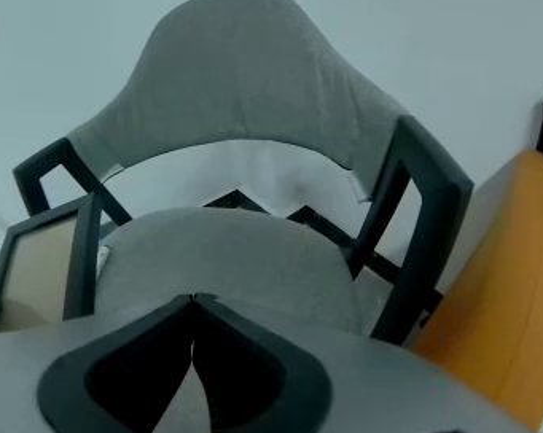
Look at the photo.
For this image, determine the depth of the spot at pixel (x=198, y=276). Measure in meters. about 0.319 m
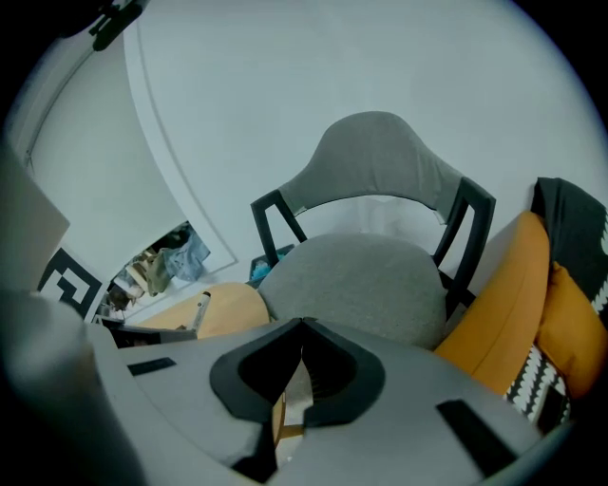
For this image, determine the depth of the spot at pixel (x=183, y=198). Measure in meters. about 0.591 m
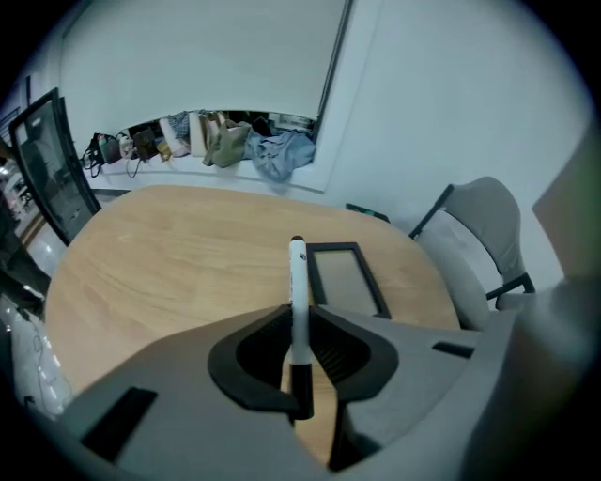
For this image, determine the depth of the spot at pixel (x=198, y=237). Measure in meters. about 0.228 m
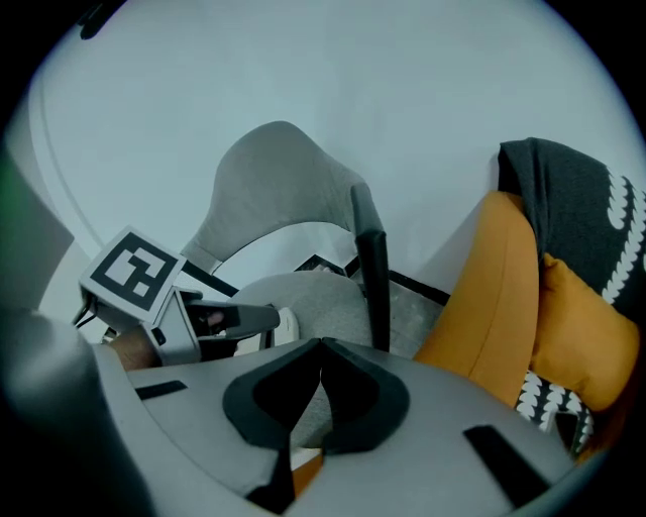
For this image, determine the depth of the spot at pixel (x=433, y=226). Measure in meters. about 0.419 m
